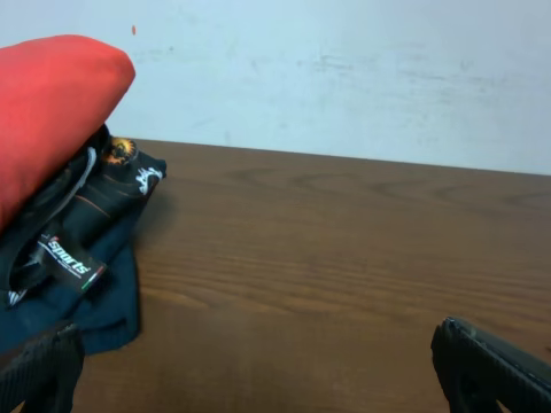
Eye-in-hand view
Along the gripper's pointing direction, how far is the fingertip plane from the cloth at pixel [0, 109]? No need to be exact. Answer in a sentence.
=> Only counting the approach direction, the cloth at pixel [0, 109] is forward of the fingertip plane by 182 mm.
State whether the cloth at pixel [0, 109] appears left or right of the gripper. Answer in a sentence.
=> To line up with the cloth at pixel [0, 109], the gripper must shift left.
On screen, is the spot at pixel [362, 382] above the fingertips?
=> No.
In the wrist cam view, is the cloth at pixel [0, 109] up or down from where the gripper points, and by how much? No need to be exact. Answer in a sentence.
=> The up/down move of the end effector in its own frame that lines it up with the cloth at pixel [0, 109] is 22 mm up.
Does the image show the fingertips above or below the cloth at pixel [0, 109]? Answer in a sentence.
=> The fingertips appear below the cloth at pixel [0, 109] in the image.
